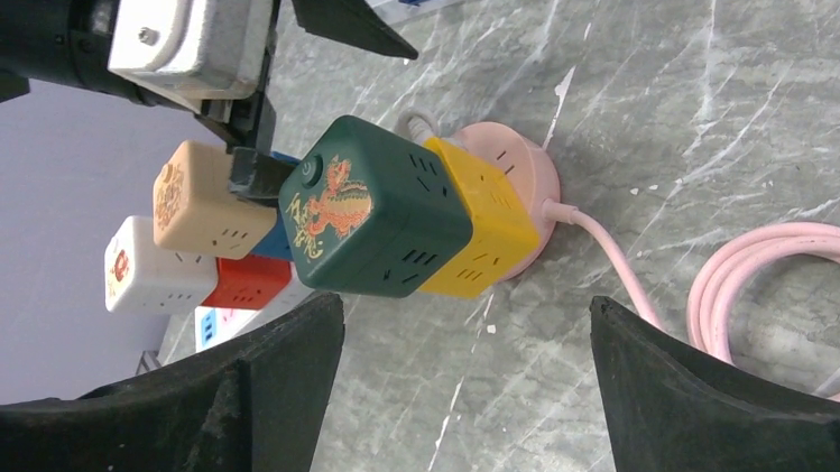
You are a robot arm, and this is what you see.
Tapping the white plug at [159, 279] on its left edge sends it which way, away from the centre or toward the centre of the image? -> toward the centre
Suppose the dark green cube at [378, 225] leans over sideways onto the white plug. Which side of the dark green cube at [378, 225] should be propped, right or left, camera's view? -> left
In a camera coordinate system whose z axis points into the scene, would the white plug sit at a higher z than the dark green cube at [378, 225]? -> yes
